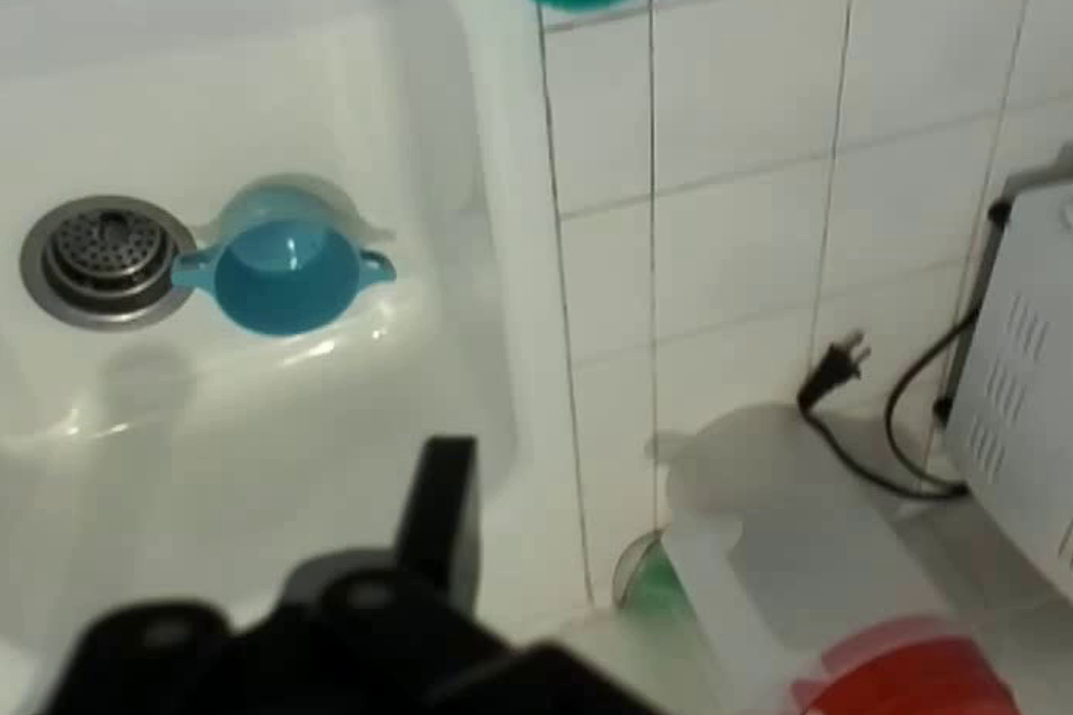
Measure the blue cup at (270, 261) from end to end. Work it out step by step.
Actual span ≈ 9.9 cm
Edges: (224, 216), (331, 320)
Span in pixels = √((331 − 224)² + (320 − 216)²) = 149 px
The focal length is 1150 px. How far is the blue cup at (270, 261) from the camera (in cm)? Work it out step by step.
Distance from the camera = focal length × actual span ÷ span in pixels = 1150 × 9.9 ÷ 149 = 76.4 cm
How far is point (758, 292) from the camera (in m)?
0.719
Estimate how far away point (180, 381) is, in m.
0.855
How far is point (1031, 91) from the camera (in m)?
0.688
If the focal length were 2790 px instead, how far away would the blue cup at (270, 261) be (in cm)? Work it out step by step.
Distance from the camera = focal length × actual span ÷ span in pixels = 2790 × 9.9 ÷ 149 = 185.4 cm
